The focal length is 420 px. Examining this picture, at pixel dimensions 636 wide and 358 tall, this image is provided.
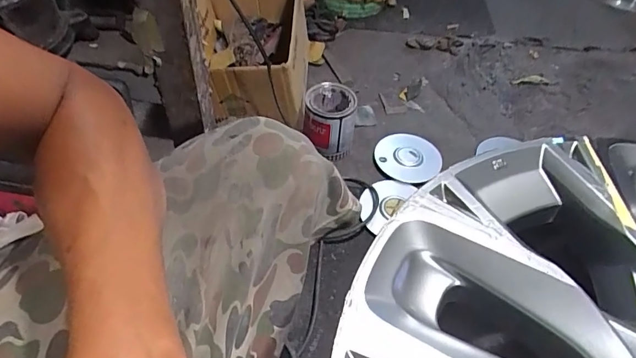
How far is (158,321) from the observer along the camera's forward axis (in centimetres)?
21.7

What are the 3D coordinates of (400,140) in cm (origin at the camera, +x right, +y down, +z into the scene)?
(17.6, -8.3, 89.5)

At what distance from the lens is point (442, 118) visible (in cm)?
96.7

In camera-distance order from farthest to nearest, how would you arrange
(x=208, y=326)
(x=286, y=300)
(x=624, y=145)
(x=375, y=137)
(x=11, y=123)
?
(x=375, y=137), (x=624, y=145), (x=286, y=300), (x=208, y=326), (x=11, y=123)

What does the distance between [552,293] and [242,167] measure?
0.840 feet

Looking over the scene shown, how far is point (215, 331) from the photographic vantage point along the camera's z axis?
30.0 cm

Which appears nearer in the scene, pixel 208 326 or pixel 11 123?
pixel 11 123

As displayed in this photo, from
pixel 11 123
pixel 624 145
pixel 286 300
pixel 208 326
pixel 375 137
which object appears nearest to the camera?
pixel 11 123

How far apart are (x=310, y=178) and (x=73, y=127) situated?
0.167m

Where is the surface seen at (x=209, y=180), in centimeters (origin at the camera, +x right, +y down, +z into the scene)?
(-7.9, 0.1, 30.5)

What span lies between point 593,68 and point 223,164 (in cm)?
119.5

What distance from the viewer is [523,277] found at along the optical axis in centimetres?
33.0

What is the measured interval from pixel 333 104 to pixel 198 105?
1.249ft

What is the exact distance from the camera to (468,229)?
1.144ft

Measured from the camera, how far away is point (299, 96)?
34.72 inches

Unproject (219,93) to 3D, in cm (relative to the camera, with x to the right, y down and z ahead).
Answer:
(-19.4, -16.9, 82.3)

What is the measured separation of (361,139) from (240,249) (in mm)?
635

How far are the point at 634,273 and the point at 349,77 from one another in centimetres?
78.9

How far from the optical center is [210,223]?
0.301 metres

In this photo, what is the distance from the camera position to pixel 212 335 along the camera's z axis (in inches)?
11.81

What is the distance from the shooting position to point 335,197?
38.3 centimetres

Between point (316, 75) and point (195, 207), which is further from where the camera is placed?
point (316, 75)
